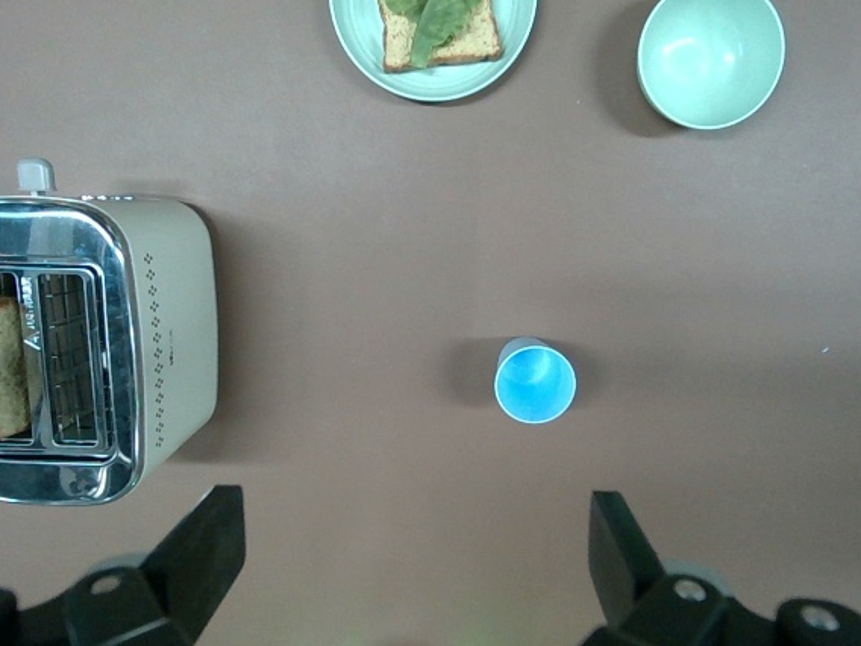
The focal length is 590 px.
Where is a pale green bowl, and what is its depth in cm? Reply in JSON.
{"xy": [711, 52], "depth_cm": 57.7}
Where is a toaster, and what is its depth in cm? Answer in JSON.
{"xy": [170, 325], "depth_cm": 50.9}
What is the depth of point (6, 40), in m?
0.59
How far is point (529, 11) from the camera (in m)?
0.57
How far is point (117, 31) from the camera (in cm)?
58.6
